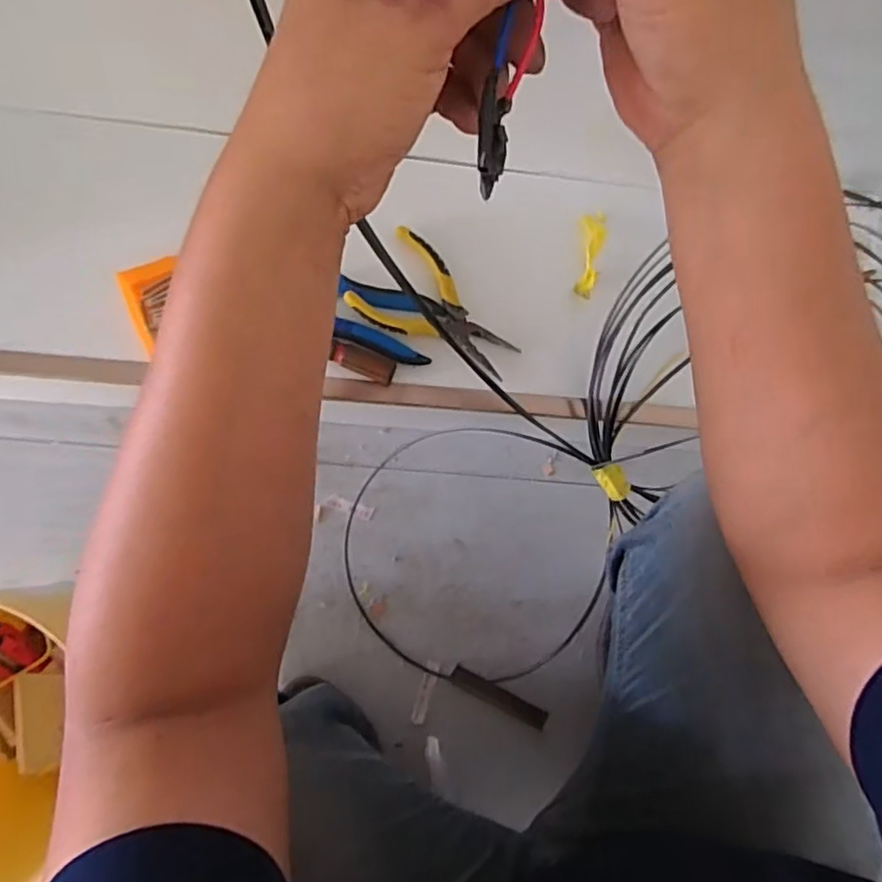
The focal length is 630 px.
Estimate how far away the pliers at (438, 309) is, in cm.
57.0
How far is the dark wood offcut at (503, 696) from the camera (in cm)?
73.9
